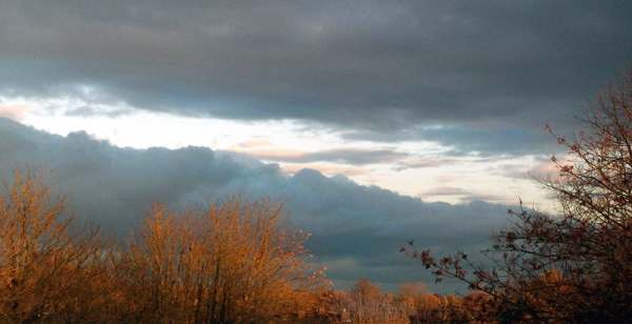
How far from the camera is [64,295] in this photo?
23.5 meters

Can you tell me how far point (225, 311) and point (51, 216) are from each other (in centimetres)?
1043

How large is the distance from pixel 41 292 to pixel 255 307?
10.4 m

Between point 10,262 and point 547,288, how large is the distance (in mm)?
23199

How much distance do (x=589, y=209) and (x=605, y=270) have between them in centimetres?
235

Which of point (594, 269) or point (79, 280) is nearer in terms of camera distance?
point (594, 269)

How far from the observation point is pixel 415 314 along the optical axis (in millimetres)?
45344

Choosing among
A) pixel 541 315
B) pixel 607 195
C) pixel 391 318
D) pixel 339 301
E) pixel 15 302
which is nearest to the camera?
pixel 541 315

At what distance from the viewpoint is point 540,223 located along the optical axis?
446 inches

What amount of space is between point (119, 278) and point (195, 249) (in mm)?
3997

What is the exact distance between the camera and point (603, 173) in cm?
1279

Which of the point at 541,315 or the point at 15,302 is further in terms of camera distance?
the point at 15,302

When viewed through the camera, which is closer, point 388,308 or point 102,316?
point 102,316

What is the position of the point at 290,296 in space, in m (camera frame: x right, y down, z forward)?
(-1.47, 7.66, 28.59)

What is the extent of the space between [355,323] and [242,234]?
15.2m

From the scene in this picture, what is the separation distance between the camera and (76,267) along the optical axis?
24703 mm

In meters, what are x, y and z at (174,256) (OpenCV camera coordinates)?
(-7.40, 4.92, 26.17)

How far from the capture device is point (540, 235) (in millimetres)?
11086

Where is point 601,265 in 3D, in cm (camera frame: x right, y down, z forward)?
(596, 216, 1044)

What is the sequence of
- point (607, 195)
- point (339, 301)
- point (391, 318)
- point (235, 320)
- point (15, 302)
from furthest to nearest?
point (339, 301) → point (391, 318) → point (235, 320) → point (15, 302) → point (607, 195)

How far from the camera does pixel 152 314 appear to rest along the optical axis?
81.0 feet

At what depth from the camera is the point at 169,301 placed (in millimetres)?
24891

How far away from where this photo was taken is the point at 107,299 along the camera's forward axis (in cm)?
2445
